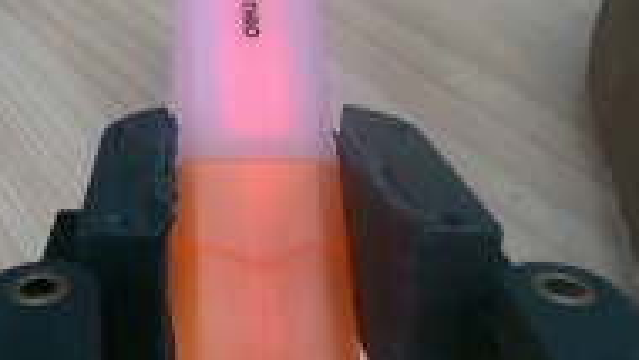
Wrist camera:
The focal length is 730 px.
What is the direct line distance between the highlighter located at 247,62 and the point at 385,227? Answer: Approx. 1.5 inches.
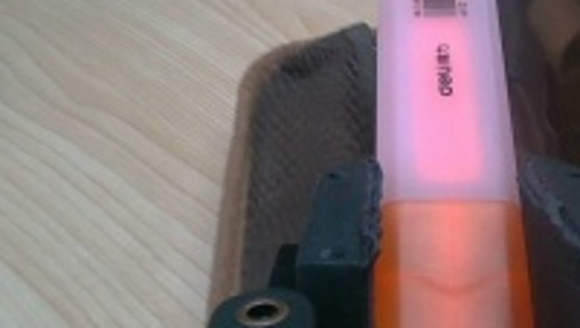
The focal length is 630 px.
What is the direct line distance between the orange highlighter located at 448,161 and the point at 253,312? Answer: Approx. 1.8 inches.
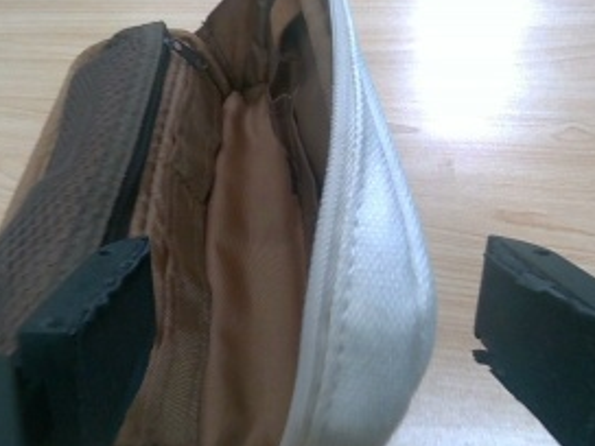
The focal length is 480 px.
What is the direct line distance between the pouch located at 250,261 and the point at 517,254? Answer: Approx. 4.5 inches.
